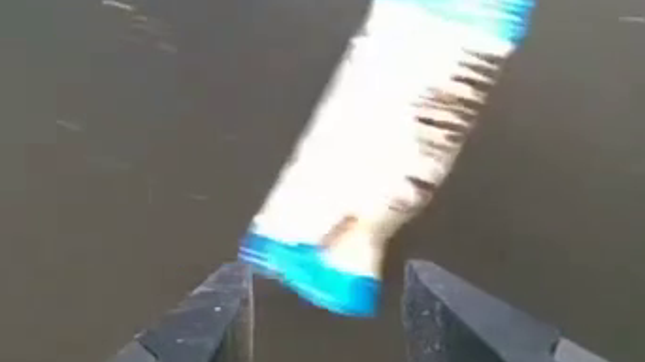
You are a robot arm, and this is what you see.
Quick one: point (57, 93) or the blue-and-white wrapped sweet at (387, 125), which is farther out from the camera?

point (57, 93)

What's the depth of point (364, 138) in this frame in inches?

It's 6 inches away.

Determine whether point (376, 202) is located at a distance greater than 10 inches from the camera. Write 1 for yes and 0 for no.

0

